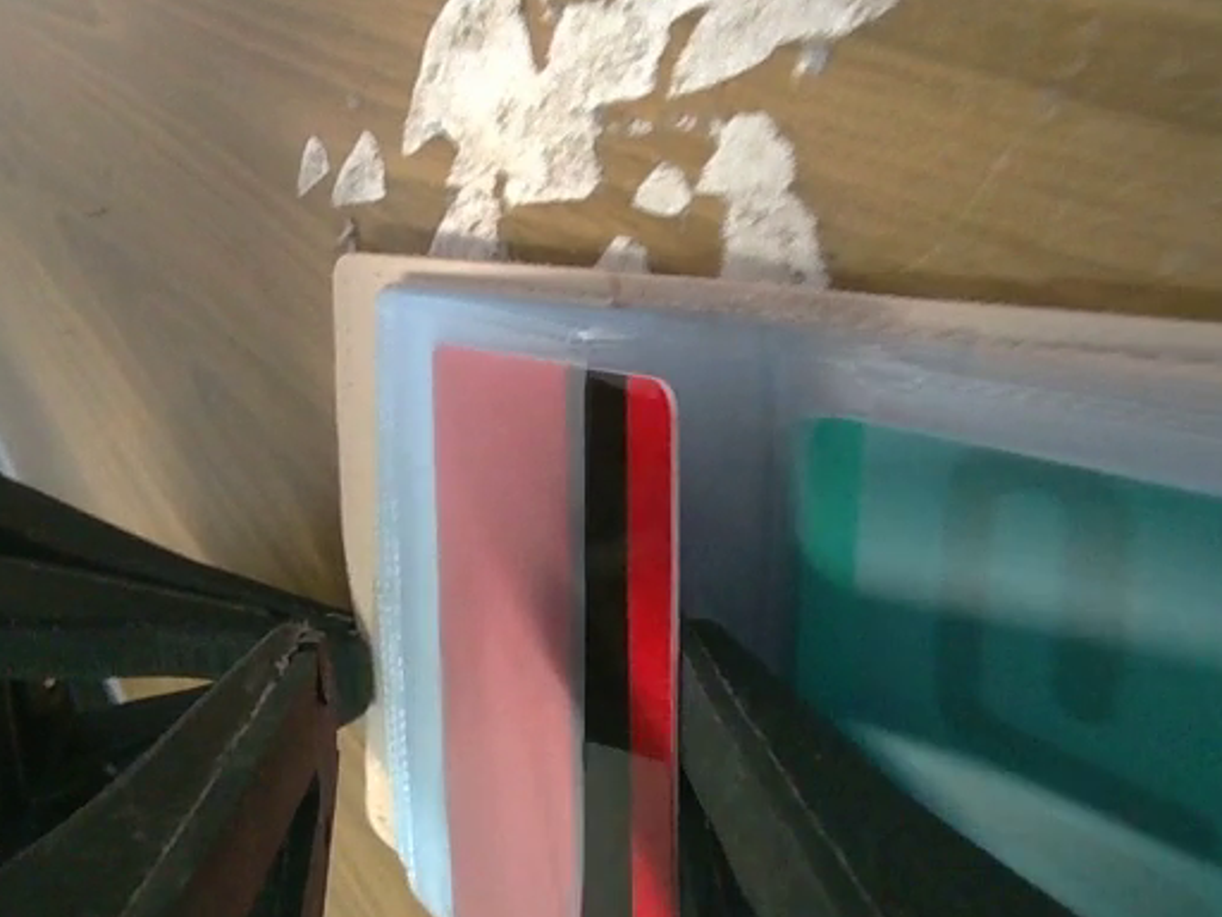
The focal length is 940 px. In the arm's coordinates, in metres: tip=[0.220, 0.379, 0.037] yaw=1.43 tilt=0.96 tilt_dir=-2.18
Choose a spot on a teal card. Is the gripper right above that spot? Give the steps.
Teal card: at (967, 593)
Where the gripper would land: (606, 638)
Offset right in the picture ≈ 0.037 m
Offset up in the picture ≈ 0.014 m
Picture right, in the arm's axes = (cos(yaw), sin(yaw)) = (cos(1.43), sin(1.43)) = (0.140, 0.990)
Picture up, in the arm's axes = (-sin(yaw), cos(yaw)) = (-0.990, 0.140)
Move = offset right × picture right + offset up × picture up = 0.037 × (0.140, 0.990) + 0.014 × (-0.990, 0.140) = (-0.009, 0.039) m
Goal = tip + move = (0.220, 0.379) + (-0.009, 0.039) = (0.211, 0.418) m
Length of the move = √((-0.009)² + 0.039²) = 0.040 m
Lined up (within 0.02 m)? 0.040 ≥ 0.02, so no
